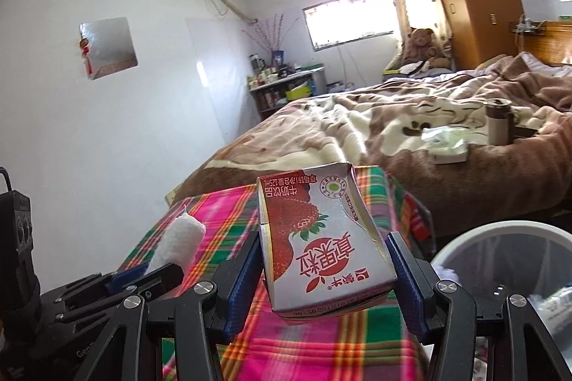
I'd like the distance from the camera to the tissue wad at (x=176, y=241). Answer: 166 mm
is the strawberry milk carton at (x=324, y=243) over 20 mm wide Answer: Yep
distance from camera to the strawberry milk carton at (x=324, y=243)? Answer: 103 mm
